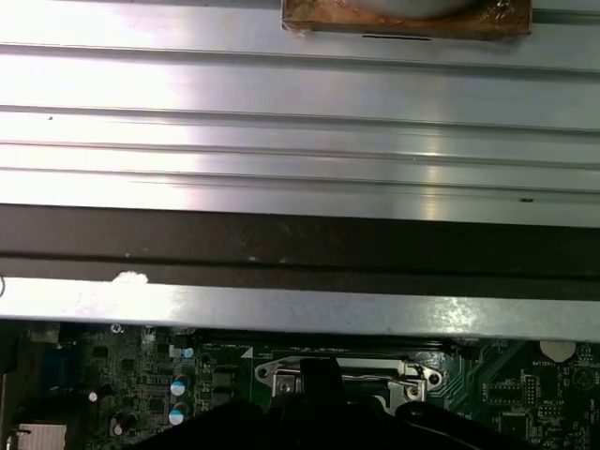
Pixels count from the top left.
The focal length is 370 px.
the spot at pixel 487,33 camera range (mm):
233
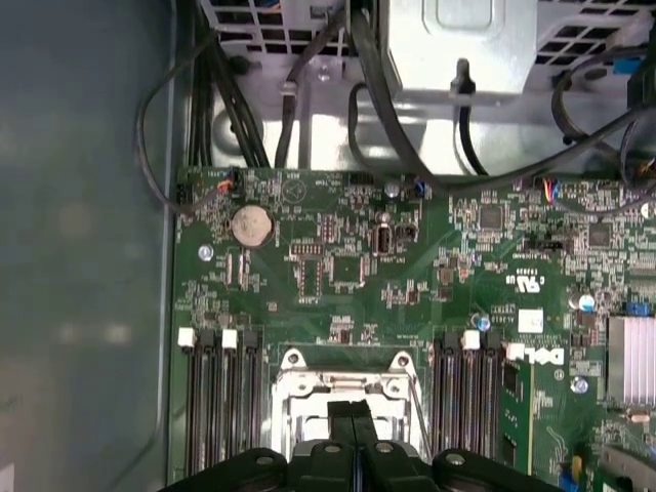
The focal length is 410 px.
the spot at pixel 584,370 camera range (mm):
210
